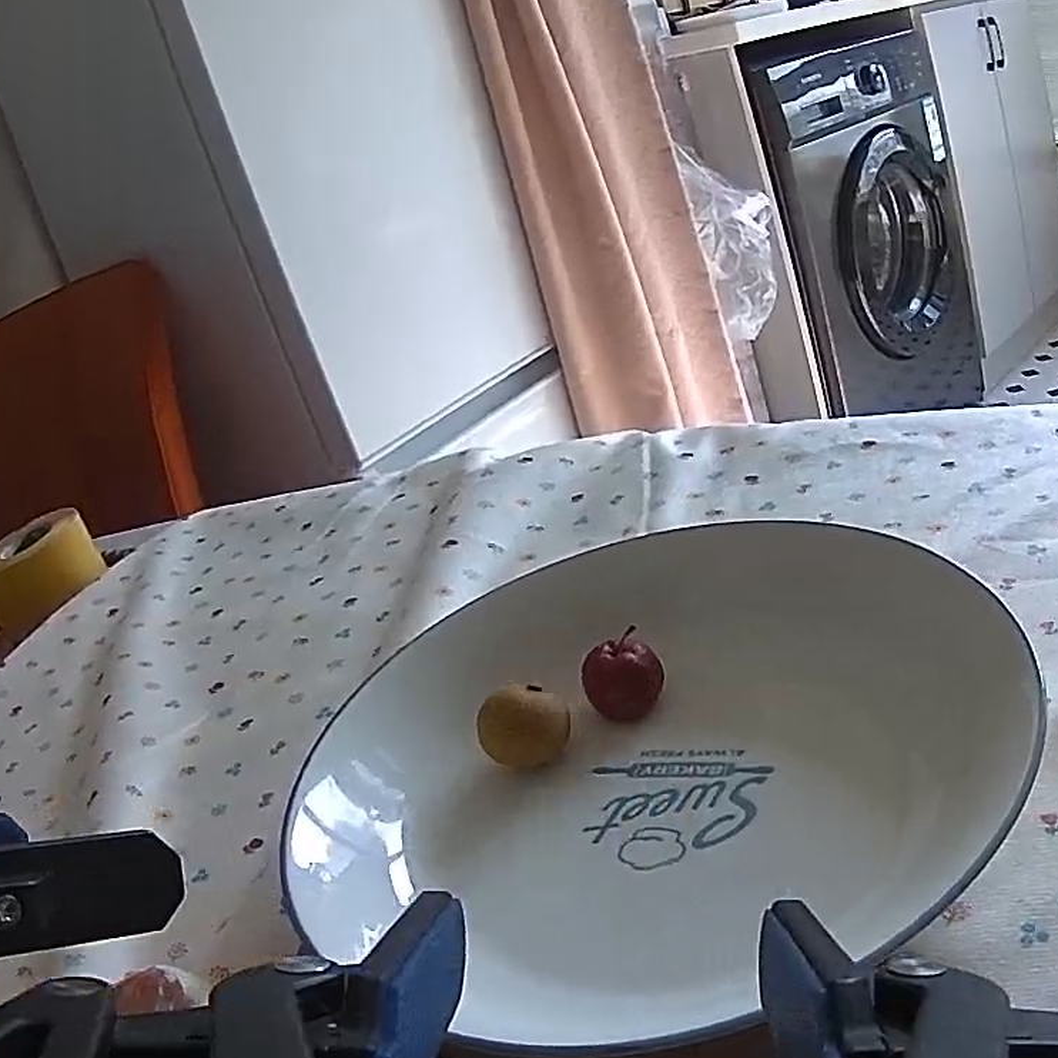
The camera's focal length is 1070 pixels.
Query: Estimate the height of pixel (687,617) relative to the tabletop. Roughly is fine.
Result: around 2 cm
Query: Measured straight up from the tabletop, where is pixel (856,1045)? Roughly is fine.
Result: around 12 cm
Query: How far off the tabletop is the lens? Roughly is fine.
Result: around 21 cm
